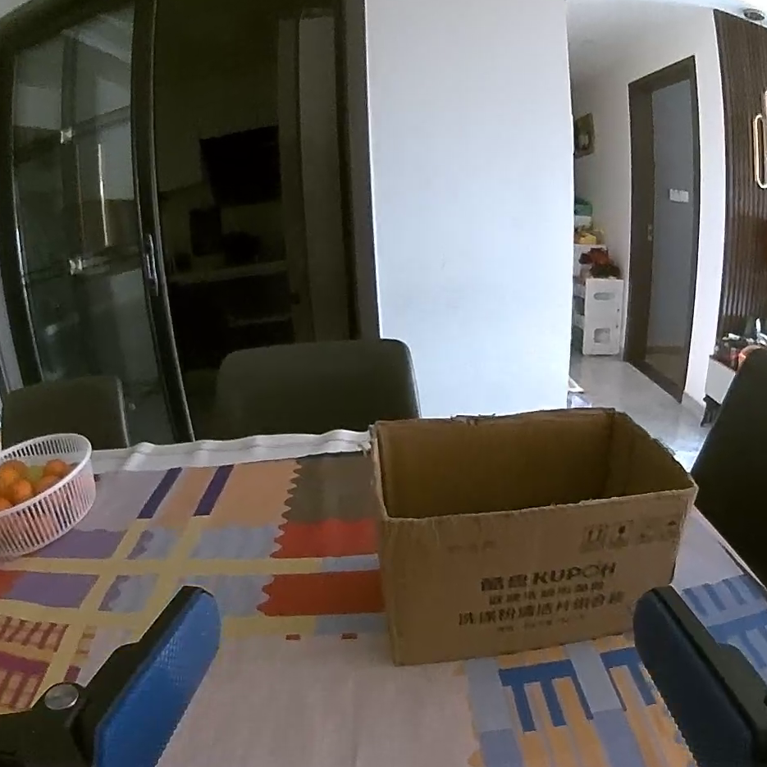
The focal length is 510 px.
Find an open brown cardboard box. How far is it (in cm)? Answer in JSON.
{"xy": [531, 536], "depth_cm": 32.5}
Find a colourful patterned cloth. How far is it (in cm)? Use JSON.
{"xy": [309, 709], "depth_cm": 34.1}
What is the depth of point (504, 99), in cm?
119.2
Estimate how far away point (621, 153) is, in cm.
302.5
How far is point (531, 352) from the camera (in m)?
1.548
